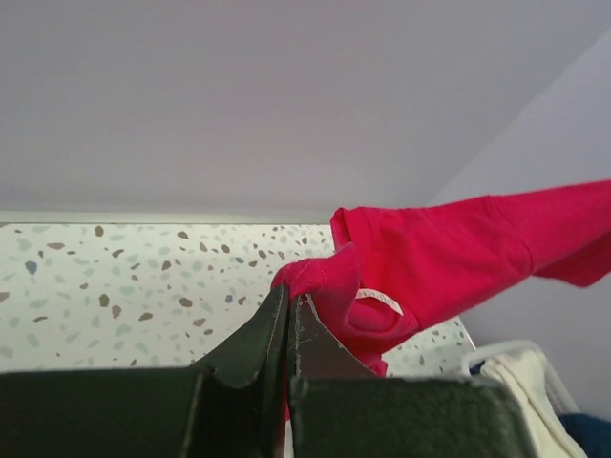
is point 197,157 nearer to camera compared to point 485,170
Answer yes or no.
yes
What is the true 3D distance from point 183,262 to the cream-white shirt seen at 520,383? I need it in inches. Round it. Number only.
24
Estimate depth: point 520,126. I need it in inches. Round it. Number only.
32
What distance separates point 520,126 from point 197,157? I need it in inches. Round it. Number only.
27
